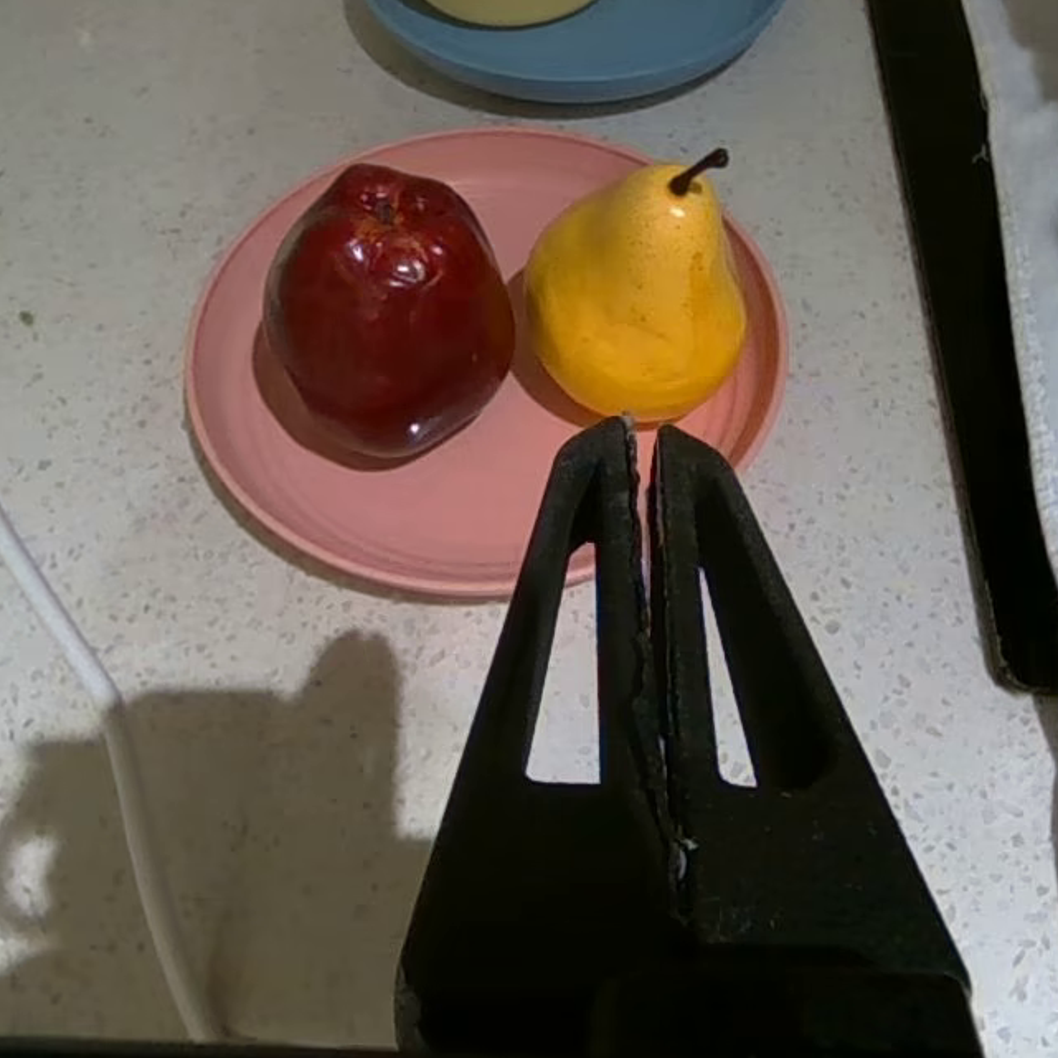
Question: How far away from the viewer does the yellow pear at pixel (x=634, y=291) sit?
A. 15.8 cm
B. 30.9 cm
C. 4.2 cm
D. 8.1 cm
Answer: B

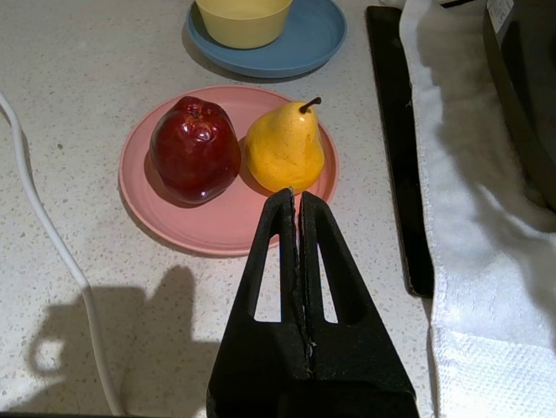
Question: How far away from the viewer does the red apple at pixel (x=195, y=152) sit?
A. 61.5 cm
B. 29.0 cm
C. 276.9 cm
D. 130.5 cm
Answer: B

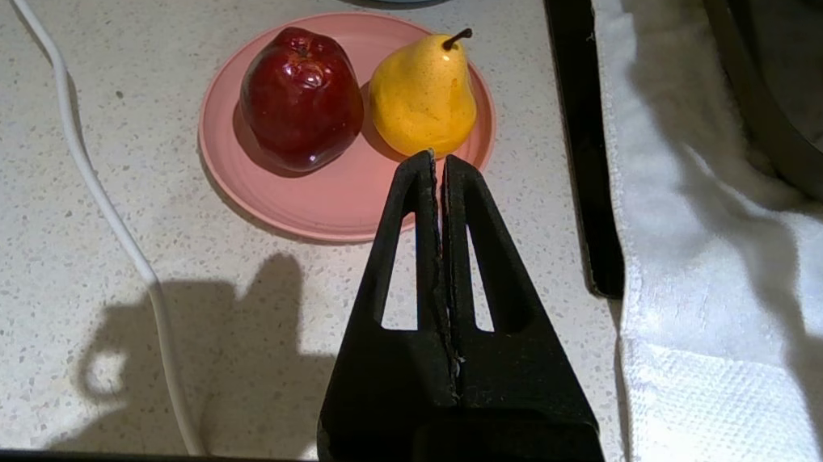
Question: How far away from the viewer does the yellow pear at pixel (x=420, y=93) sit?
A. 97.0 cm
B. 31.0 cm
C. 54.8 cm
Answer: B

